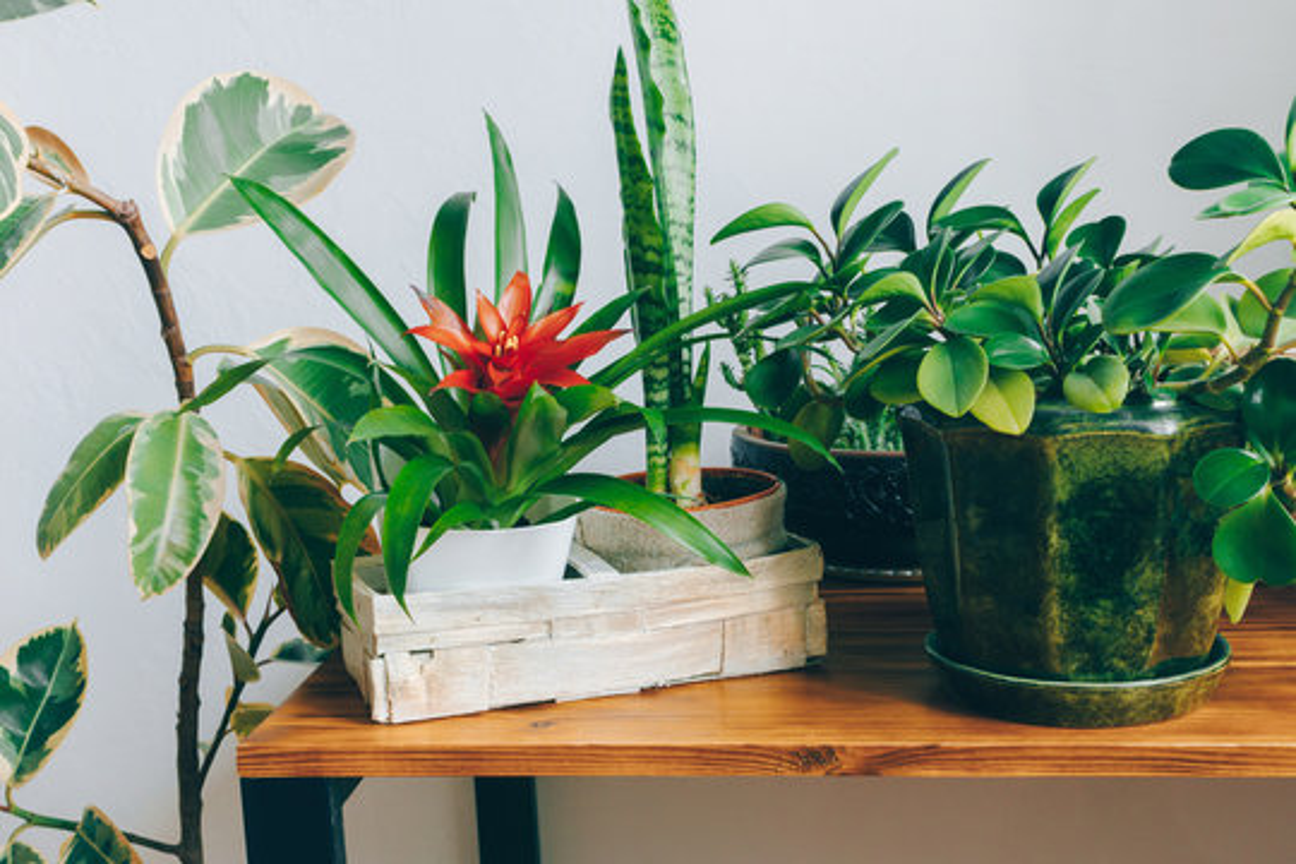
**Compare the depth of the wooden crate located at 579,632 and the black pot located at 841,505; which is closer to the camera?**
the wooden crate

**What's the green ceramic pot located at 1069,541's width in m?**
0.205 m

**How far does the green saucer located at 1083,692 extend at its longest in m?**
0.175 m

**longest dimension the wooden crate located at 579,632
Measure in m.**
0.340 m

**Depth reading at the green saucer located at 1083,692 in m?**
0.945 m

